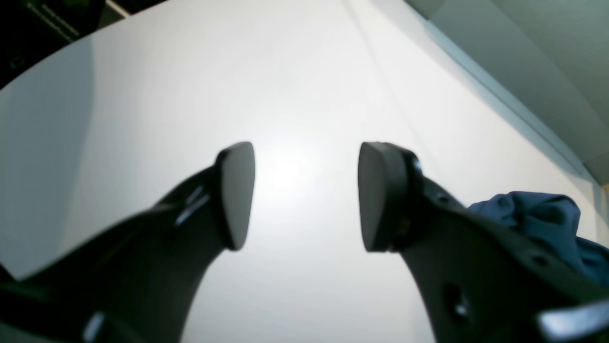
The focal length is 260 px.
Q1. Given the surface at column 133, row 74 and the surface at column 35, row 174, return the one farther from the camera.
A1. surface at column 133, row 74

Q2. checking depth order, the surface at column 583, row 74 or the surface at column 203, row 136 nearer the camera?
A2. surface at column 203, row 136

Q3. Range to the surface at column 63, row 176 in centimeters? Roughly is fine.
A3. 22

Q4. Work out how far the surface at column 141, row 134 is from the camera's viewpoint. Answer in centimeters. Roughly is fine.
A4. 26

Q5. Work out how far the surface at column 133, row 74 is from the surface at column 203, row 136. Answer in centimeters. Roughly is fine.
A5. 11

